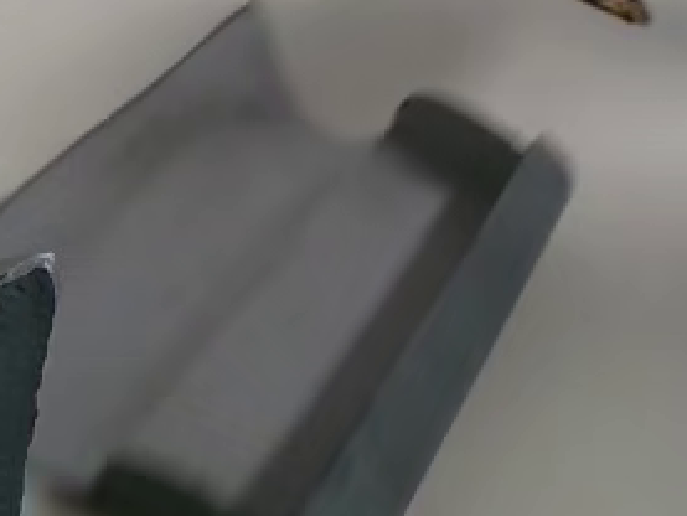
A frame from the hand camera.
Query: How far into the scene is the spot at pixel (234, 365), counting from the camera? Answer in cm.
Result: Roughly 24.2cm from the viewpoint.
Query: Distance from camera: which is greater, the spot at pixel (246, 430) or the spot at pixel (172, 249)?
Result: It's the spot at pixel (172, 249).
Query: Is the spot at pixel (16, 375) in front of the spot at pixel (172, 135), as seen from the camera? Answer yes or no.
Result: yes
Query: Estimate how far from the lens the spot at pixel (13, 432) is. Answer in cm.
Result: Approximately 8.8cm.
